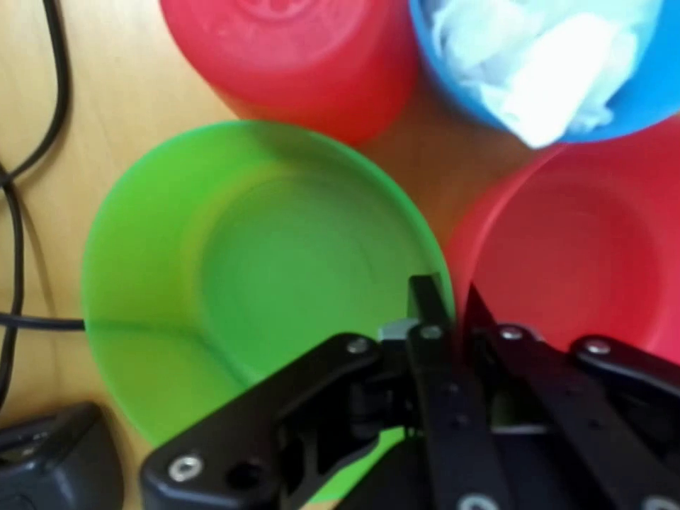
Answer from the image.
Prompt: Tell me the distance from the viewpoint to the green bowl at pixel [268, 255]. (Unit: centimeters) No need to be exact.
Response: 20 centimeters

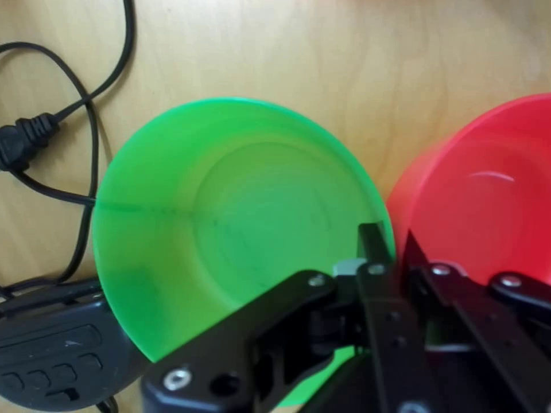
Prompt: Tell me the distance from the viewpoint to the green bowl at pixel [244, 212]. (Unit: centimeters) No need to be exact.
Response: 21 centimeters

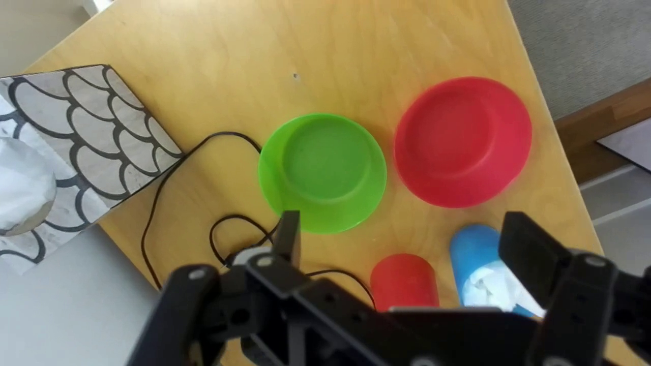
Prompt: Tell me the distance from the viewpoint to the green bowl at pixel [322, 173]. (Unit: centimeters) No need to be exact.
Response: 39 centimeters

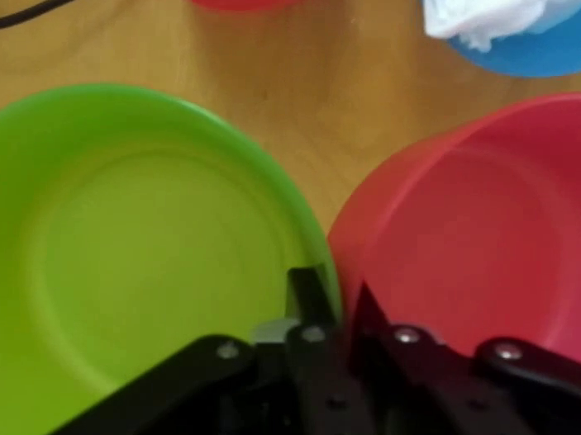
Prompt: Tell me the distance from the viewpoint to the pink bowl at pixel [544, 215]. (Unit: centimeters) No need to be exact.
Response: 21 centimeters

